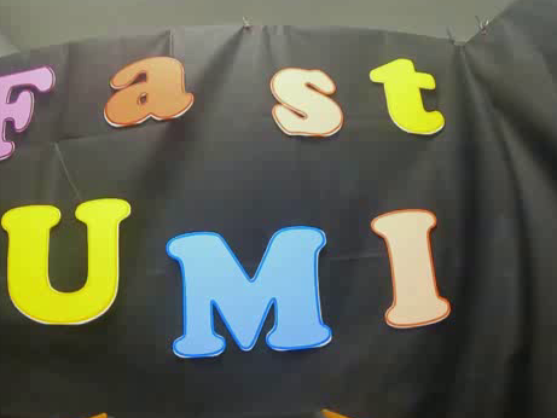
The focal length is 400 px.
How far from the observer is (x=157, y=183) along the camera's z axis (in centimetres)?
81.3

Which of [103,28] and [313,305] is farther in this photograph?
[103,28]

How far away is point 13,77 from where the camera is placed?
85.6cm

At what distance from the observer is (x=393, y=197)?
865 millimetres

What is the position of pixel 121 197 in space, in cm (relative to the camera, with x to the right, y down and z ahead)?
(-33.0, -3.5, 79.6)

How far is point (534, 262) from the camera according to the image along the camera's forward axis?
777mm

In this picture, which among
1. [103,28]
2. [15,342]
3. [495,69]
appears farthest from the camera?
[103,28]

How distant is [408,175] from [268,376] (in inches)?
23.26

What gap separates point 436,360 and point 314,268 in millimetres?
373

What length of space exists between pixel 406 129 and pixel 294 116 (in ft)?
0.907

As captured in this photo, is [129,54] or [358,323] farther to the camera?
[129,54]

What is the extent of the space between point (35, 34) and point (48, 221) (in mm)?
1748

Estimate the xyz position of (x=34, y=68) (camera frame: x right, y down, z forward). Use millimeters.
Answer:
(-632, -472, 871)

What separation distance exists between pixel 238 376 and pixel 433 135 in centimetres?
78.2

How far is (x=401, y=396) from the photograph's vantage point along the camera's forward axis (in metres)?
0.745

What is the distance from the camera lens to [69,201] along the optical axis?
783mm

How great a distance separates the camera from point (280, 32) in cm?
97.9

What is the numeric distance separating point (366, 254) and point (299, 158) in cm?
27.5

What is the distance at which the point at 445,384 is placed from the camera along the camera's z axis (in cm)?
76.7

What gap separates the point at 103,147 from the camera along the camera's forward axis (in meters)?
0.824

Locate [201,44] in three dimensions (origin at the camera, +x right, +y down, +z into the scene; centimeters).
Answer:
(-17.9, -49.5, 93.2)

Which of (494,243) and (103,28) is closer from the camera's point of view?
(494,243)

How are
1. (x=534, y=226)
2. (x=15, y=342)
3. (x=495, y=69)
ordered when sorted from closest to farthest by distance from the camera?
1. (x=15, y=342)
2. (x=534, y=226)
3. (x=495, y=69)
